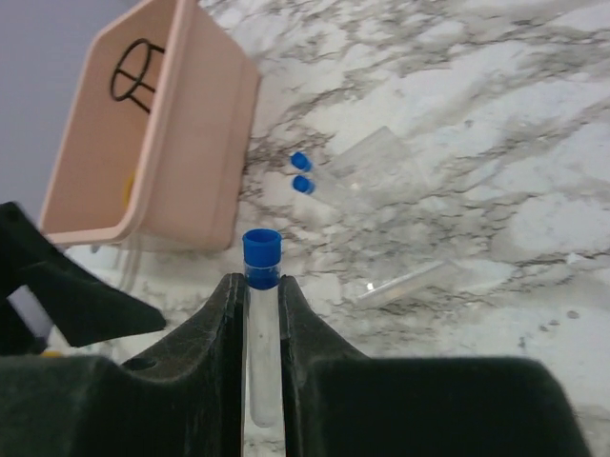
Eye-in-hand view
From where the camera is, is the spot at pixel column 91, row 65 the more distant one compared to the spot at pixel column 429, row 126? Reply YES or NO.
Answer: YES
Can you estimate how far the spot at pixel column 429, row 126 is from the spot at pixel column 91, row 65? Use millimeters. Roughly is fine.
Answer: approx. 437 mm
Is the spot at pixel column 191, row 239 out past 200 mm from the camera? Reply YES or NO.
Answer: YES
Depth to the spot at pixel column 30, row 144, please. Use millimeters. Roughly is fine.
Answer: approx. 687 mm
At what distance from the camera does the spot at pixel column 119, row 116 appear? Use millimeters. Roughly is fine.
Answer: approx. 551 mm
